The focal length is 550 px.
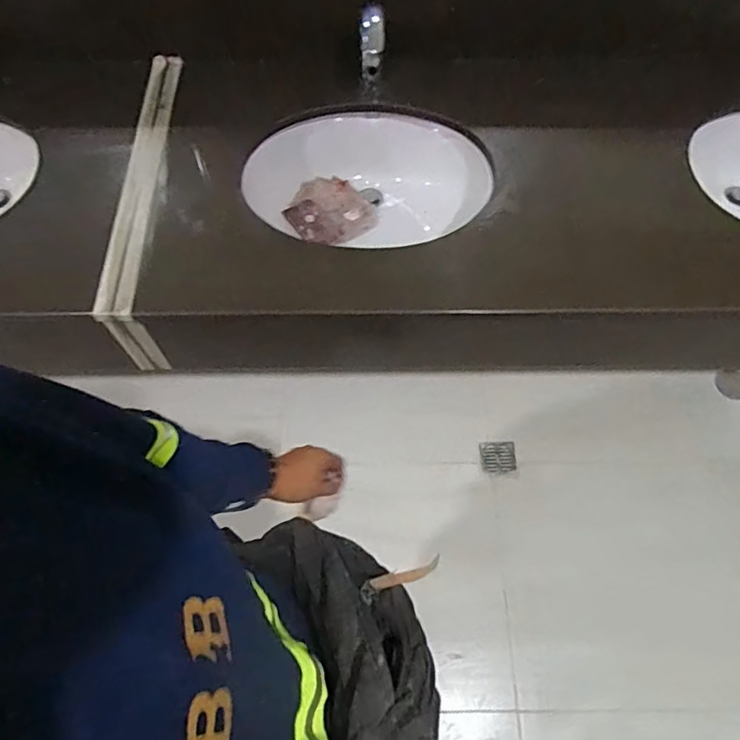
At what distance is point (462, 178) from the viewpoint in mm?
1076

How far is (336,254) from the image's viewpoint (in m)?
0.875

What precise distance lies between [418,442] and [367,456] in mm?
156

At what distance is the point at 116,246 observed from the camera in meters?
0.871

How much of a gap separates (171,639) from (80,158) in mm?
1155

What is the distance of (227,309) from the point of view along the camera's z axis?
0.836m

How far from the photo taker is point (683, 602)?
139.4 cm

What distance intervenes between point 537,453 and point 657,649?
55.0 cm

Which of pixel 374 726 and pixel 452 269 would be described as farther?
pixel 452 269

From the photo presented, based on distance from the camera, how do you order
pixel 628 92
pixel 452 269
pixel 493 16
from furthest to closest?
1. pixel 628 92
2. pixel 493 16
3. pixel 452 269

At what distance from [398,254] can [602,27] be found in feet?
2.176

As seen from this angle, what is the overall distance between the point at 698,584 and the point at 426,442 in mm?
790

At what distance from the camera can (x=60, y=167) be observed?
1.120 meters

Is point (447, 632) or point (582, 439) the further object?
point (582, 439)

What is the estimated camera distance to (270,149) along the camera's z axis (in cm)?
107.1

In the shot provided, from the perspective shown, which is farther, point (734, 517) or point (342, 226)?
point (734, 517)

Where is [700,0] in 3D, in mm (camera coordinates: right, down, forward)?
(627, -701, 1035)

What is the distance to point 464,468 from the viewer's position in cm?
156.6

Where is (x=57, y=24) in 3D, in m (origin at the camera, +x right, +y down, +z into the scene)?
(-0.587, -0.650, 1.025)

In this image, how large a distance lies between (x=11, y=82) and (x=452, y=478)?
141.0cm

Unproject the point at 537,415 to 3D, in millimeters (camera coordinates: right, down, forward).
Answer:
(494, 135, 1615)

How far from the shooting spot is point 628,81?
47.22 inches

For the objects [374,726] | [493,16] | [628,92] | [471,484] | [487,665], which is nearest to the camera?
[374,726]
